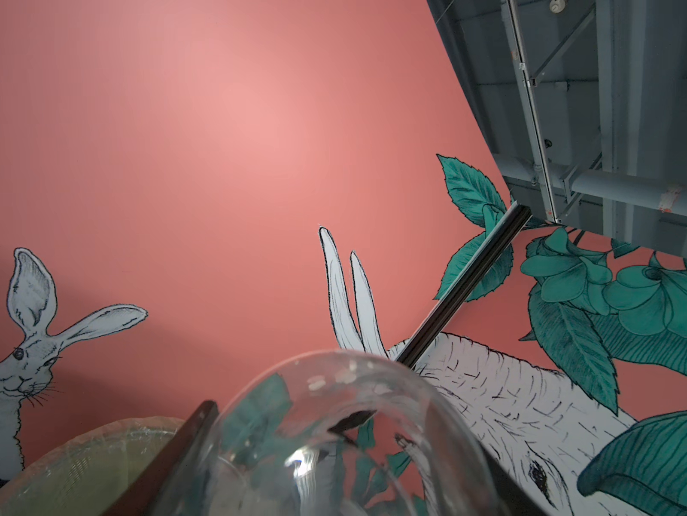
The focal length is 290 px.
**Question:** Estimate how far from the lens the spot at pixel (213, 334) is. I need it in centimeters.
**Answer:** 49.2 centimetres

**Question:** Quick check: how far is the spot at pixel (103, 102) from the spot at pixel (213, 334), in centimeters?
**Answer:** 34.9 centimetres

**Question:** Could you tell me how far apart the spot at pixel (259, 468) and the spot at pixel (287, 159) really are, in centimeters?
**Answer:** 43.9 centimetres

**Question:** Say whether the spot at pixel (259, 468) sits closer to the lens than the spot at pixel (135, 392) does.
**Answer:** yes

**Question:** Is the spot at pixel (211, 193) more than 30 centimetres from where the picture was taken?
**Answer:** yes

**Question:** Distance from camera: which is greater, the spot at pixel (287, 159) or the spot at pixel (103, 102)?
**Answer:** the spot at pixel (287, 159)

